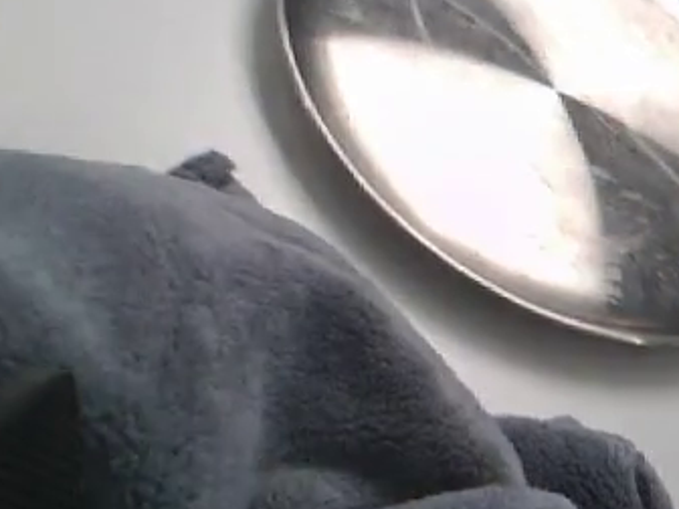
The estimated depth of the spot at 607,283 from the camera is 37.6 cm.
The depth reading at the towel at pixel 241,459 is 19.6 cm.
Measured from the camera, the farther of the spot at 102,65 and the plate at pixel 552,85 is the plate at pixel 552,85.
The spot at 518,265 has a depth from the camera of 36.7 cm.
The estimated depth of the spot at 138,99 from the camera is 35.8 cm.
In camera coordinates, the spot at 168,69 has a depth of 36.9 cm.
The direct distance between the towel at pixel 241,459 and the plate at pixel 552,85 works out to 28.2 cm.
